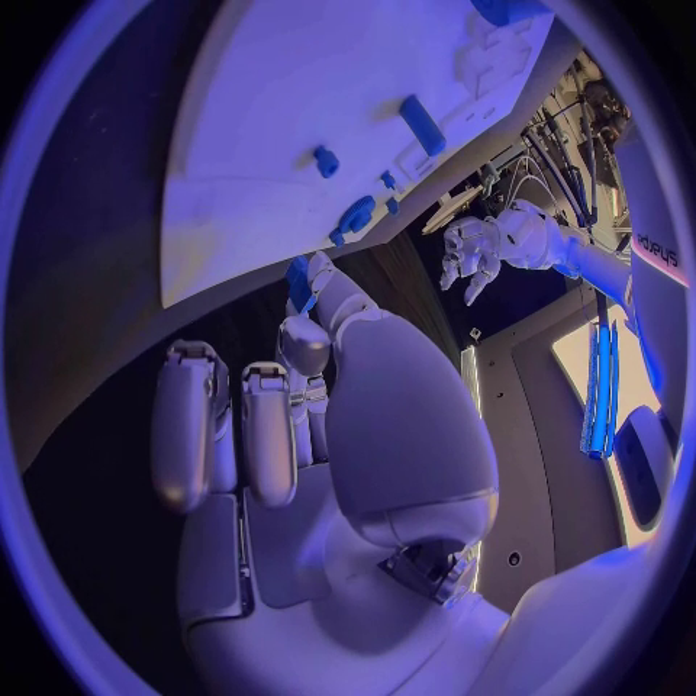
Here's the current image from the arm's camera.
Along the viewing direction, how far away is point (184, 247)?
A: 0.10 m
B: 0.07 m
A: 0.10 m
Work out whether point (424, 254) or point (229, 257) is the more distant one.
A: point (424, 254)
B: point (229, 257)
A: point (424, 254)
How far into the scene is point (512, 354), counting from the camera?
A: 1.85 m
B: 0.94 m
A: 1.85 m
Now determine: point (284, 176) or point (473, 340), which is farther from the camera?
A: point (284, 176)
B: point (473, 340)
B: point (473, 340)
Could you estimate how far point (511, 302) is from the camera?
A: 2.06 m
B: 4.04 m
A: 2.06 m
